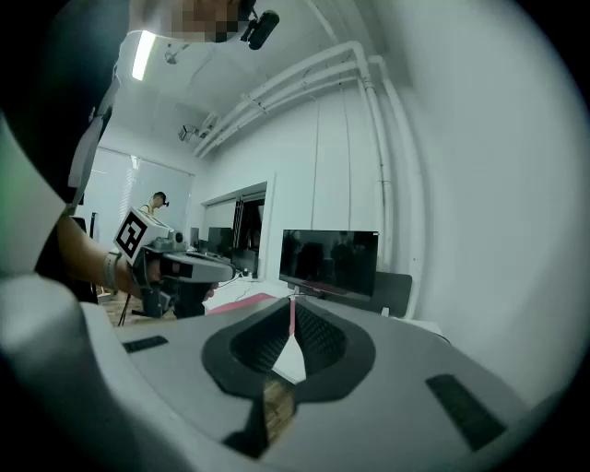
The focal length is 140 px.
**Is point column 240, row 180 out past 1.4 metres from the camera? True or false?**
true

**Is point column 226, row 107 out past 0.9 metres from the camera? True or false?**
true

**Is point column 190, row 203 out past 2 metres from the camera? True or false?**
true

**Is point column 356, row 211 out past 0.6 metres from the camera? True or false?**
true

